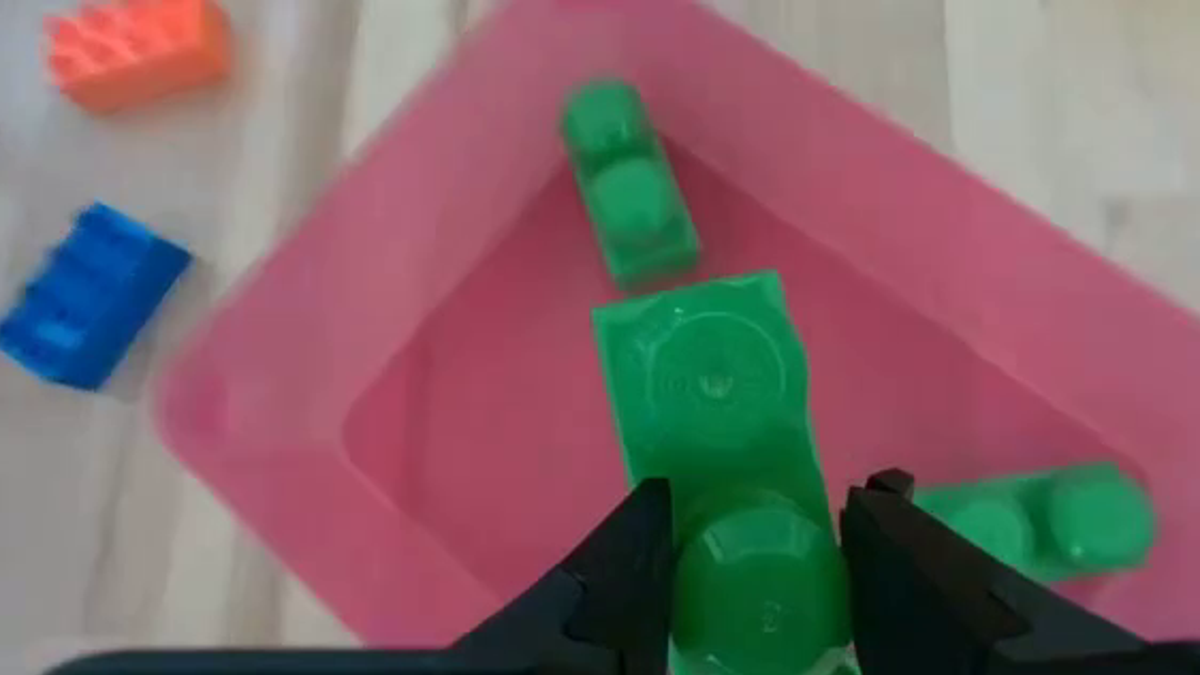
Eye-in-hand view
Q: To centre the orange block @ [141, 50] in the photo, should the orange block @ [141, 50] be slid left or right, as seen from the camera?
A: Right.
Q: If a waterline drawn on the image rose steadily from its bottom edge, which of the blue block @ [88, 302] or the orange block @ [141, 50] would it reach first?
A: The blue block.
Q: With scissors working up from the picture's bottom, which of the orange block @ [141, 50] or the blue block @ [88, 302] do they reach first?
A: The blue block.
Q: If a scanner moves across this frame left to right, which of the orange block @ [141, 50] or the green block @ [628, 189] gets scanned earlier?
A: The orange block.
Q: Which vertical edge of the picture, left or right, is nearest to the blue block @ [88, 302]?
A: Left.
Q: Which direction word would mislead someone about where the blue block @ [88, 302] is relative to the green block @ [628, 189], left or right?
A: Right.
